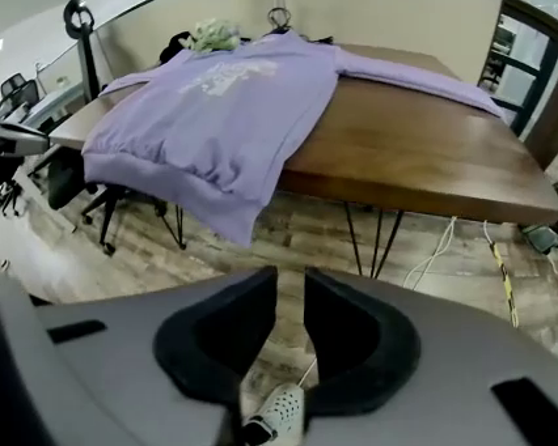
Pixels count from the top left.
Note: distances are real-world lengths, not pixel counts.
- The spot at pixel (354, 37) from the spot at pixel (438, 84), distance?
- around 389 millimeters
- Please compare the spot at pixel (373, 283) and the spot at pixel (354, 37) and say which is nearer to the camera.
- the spot at pixel (373, 283)
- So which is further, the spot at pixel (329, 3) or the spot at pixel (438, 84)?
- the spot at pixel (329, 3)
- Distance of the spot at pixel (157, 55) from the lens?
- around 620 millimeters
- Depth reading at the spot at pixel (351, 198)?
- around 165 millimeters
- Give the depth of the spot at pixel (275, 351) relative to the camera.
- around 742 millimeters
